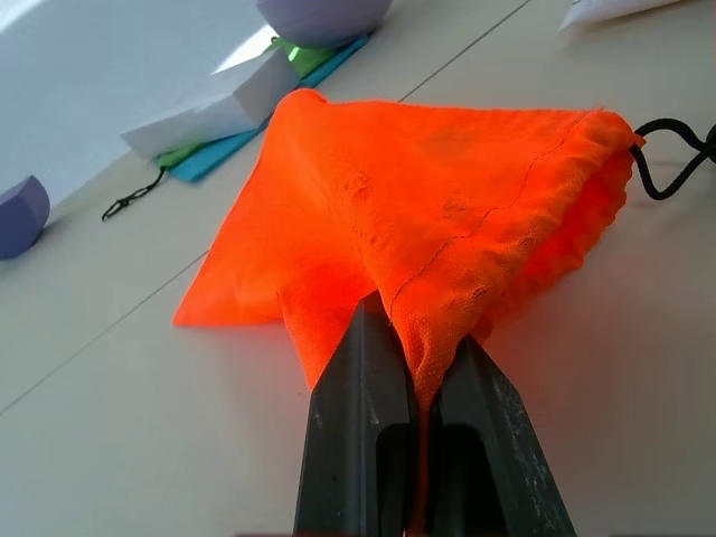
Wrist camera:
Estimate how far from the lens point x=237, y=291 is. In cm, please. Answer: 17.8
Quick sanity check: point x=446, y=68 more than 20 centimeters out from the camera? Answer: yep
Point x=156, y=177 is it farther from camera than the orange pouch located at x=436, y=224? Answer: yep
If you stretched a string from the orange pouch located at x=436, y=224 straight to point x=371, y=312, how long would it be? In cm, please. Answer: 2.8
